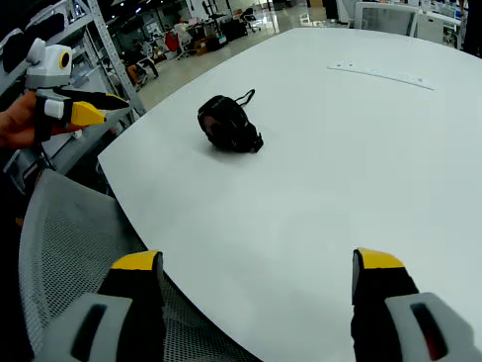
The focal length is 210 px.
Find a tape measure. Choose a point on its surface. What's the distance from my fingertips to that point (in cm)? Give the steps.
Where the fingertips would meet: at (265, 249), depth ≈ 12.5 cm
Tape measure: at (228, 123), depth ≈ 30.4 cm
Forward = object depth − fingertip depth = 30.4 − 12.5 = 17.9 cm
Right of the fingertips ≈ -4.9 cm
Down from the fingertips ≈ -10.8 cm
Distance = √(forward² + right² + down²) = √(17.9² + (-4.9)² + (-10.8)²) = 21.5 cm
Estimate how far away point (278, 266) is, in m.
0.197
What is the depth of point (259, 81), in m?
0.543
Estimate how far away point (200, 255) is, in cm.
22.4
